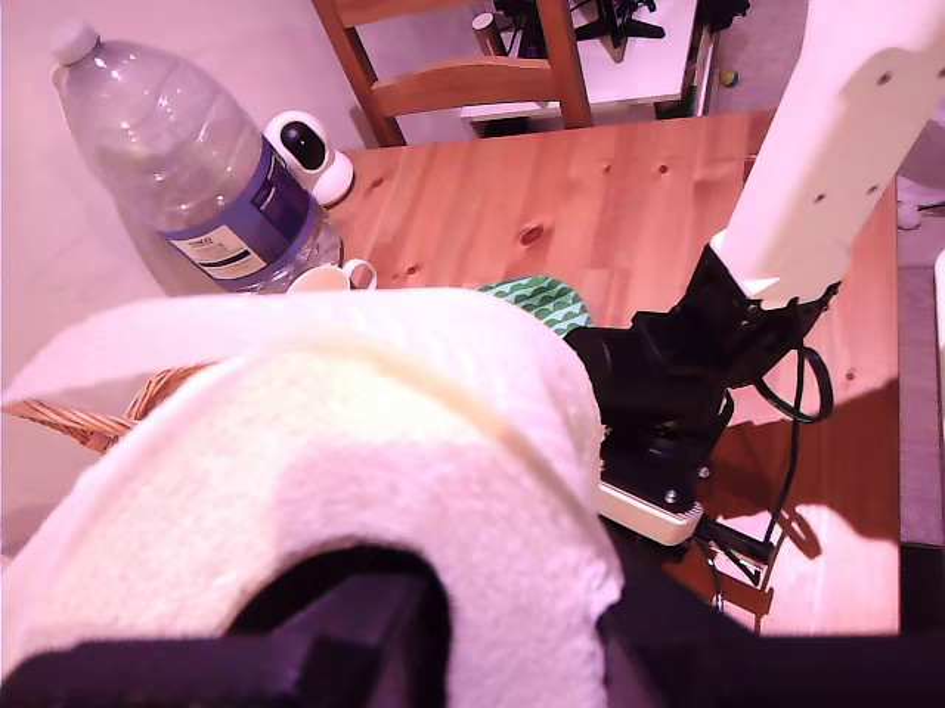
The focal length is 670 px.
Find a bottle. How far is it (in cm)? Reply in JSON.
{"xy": [163, 133], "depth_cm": 62.9}
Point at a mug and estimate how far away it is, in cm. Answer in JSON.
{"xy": [327, 276], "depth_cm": 71.2}
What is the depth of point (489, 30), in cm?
114.1
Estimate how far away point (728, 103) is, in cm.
164.0
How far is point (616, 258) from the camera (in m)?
0.682
